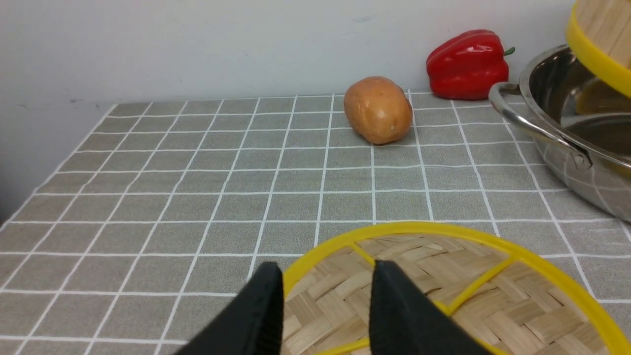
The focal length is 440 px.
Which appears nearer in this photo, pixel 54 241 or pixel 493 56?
pixel 54 241

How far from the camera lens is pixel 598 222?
1.129ft

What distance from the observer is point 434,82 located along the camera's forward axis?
20.64 inches

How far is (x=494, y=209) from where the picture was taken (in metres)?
0.366

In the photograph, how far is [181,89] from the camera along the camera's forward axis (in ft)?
1.924

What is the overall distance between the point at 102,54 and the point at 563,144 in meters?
0.523

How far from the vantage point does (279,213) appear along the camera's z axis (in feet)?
1.260

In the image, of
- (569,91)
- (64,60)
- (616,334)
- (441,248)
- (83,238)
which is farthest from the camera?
(64,60)

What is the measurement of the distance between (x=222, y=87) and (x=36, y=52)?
9.15 inches

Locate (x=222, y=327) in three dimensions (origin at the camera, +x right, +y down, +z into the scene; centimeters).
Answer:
(-1.8, 2.7, 8.2)

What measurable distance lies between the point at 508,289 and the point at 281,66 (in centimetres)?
39.5

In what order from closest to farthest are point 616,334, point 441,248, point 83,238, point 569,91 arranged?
1. point 616,334
2. point 441,248
3. point 83,238
4. point 569,91

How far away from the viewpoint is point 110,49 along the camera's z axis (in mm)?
555

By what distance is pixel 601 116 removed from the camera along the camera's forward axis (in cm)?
45.2

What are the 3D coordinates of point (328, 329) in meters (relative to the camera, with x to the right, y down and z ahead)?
(0.006, 0.084, 0.256)

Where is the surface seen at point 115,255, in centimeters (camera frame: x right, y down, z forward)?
(-16.3, 5.8, 36.0)

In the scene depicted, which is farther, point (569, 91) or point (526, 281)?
point (569, 91)

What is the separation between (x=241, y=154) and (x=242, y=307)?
0.388 meters

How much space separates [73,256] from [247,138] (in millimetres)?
209

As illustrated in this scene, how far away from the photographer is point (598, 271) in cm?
30.6

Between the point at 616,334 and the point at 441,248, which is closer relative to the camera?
the point at 616,334

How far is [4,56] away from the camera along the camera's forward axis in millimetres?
565

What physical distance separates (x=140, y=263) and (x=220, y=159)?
148 millimetres
